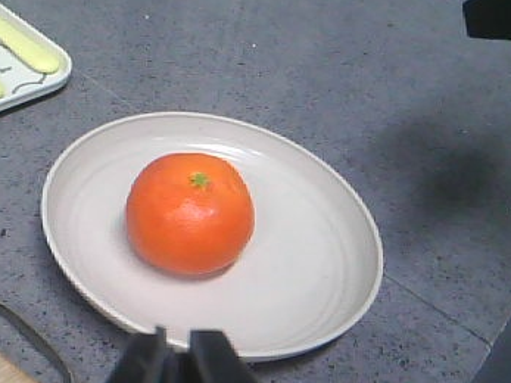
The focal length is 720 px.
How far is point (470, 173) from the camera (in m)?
0.54
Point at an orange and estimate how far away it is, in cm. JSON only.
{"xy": [190, 206], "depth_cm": 38.2}
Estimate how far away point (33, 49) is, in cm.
54.3
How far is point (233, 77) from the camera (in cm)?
58.6
